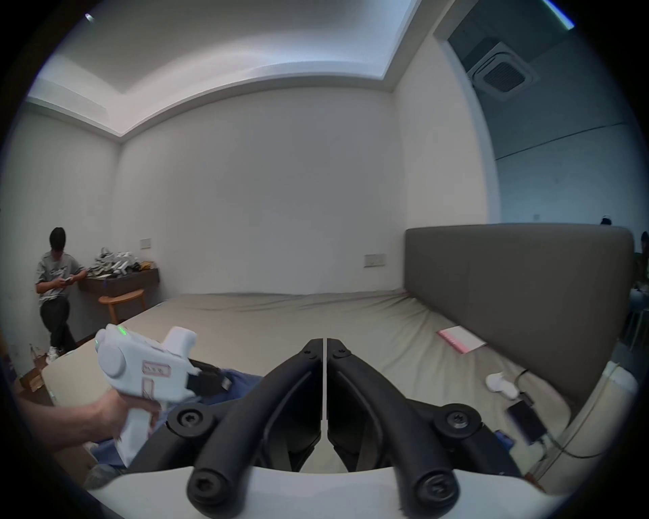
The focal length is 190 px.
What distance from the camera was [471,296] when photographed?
68.6cm

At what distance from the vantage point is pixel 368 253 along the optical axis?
1462 mm

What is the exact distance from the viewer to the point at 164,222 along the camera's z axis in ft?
4.435

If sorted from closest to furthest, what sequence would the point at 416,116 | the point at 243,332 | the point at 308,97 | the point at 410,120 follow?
1. the point at 243,332
2. the point at 416,116
3. the point at 410,120
4. the point at 308,97

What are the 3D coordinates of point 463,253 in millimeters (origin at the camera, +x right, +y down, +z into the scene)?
(654, -31, 752)

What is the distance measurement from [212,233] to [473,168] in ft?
5.929

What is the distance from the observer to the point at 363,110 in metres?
1.327

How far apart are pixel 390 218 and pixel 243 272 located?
4.070 feet

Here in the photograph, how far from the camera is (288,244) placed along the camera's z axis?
1431mm

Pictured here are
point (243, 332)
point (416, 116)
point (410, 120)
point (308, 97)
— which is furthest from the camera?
point (308, 97)

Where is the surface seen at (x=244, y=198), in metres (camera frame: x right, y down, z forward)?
(-0.624, -0.484, 1.376)

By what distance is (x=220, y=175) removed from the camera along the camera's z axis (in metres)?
1.343

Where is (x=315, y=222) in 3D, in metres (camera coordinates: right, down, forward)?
(-0.067, -0.280, 1.422)

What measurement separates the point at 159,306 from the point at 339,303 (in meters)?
1.379

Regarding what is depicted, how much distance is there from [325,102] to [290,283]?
5.214 ft

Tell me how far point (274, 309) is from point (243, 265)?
50.0cm

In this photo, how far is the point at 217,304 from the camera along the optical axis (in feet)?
3.939

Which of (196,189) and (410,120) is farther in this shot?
(196,189)

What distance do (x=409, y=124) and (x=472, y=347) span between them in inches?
61.56

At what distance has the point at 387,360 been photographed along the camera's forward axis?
0.617 meters

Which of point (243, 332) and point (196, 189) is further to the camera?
point (196, 189)

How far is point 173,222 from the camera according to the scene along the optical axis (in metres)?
1.360
